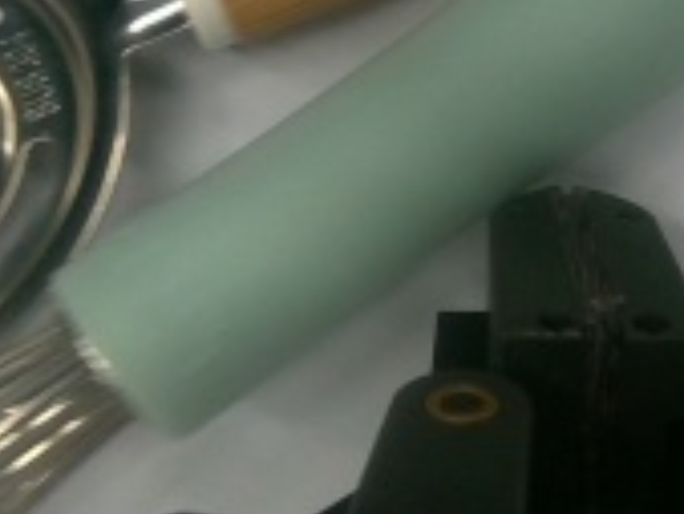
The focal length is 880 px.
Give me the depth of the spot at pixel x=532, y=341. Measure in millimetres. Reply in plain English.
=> Looking through the camera, the spot at pixel x=532, y=341 is about 80 mm away.
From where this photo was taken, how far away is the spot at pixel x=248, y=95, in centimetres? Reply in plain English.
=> The spot at pixel x=248, y=95 is at a depth of 16.4 cm.
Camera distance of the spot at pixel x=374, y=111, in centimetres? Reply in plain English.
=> The spot at pixel x=374, y=111 sits 10.6 cm from the camera.
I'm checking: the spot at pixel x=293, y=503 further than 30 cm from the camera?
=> No
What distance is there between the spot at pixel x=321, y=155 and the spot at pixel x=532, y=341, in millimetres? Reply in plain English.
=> distance from the spot at pixel x=321, y=155 to the spot at pixel x=532, y=341 is roughly 37 mm
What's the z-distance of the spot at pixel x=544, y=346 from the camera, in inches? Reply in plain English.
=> In this image, the depth of the spot at pixel x=544, y=346 is roughly 3.1 in.
